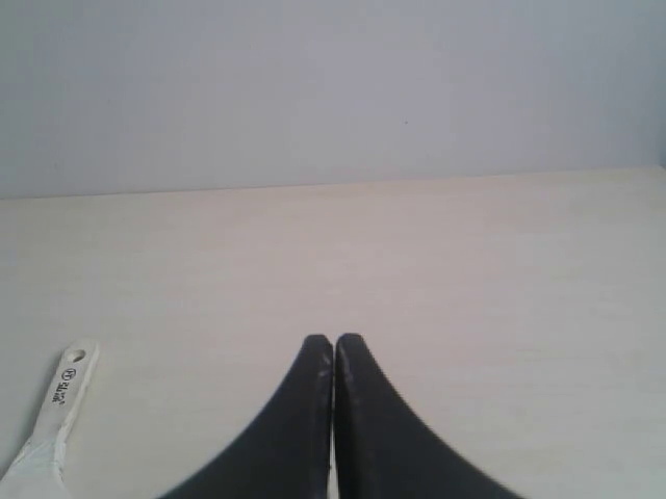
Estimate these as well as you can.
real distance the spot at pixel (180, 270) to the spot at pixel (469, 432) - 321 millimetres
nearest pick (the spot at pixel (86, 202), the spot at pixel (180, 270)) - the spot at pixel (180, 270)
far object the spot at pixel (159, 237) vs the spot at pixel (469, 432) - the spot at pixel (159, 237)
